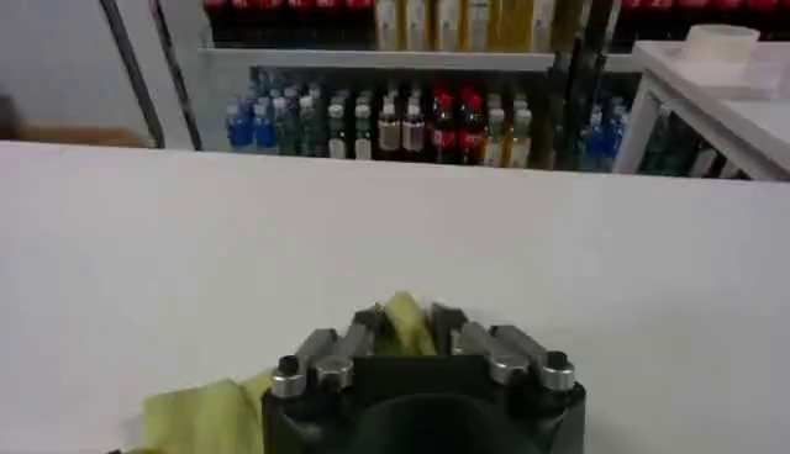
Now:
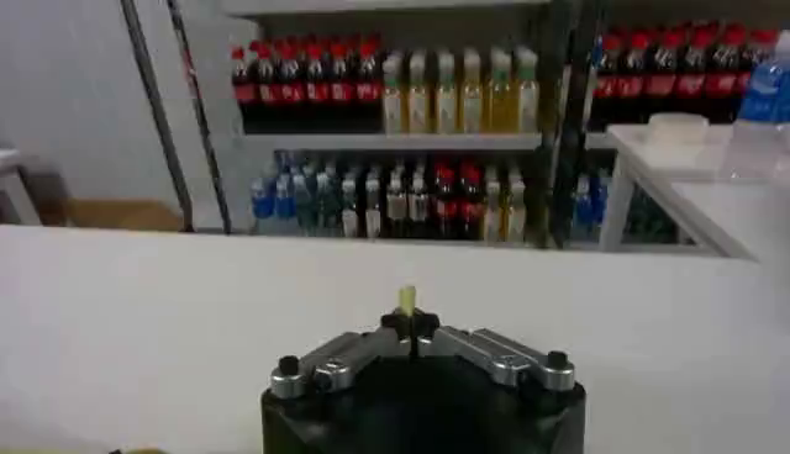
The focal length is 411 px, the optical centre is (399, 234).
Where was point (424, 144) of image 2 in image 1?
[421, 63]
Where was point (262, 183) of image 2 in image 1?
[238, 106]
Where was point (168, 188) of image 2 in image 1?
[135, 113]
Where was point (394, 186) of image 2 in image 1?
[386, 113]
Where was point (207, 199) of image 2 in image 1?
[176, 124]
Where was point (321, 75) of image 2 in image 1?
out of view
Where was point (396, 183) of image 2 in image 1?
[389, 108]
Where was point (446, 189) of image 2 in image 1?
[444, 116]
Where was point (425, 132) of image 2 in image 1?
[423, 48]
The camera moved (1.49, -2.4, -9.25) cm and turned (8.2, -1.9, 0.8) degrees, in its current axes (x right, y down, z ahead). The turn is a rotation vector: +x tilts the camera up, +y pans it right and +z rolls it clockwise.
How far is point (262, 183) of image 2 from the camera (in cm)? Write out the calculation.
Same point in image 1: (238, 106)
Lens distortion: small
Corrected for the turn = (238, 106) rotated by (-8.2, 1.9, -0.8) degrees = (257, 171)
Parallax in y = 171 − 183 = -12 px
Pixels from centre = 171 − 234 = -63 px
Depth = (focal length × move down − pixels from centre × move ahead) / parallax = (411 × (-2.4) − (-63) × (-9.25)) / (-12) = (-986.4 − 582.75) / (-12) = -1569.15 / (-12) = 130.8 cm
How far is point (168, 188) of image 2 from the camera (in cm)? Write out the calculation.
Same point in image 1: (135, 113)
Lens distortion: small
Corrected for the turn = (135, 113) rotated by (-8.2, 1.9, -0.8) degrees = (160, 180)
Parallax in x = 160 − 168 = -8 px, too small to triangulate
Depth ≈ 198.0 cm
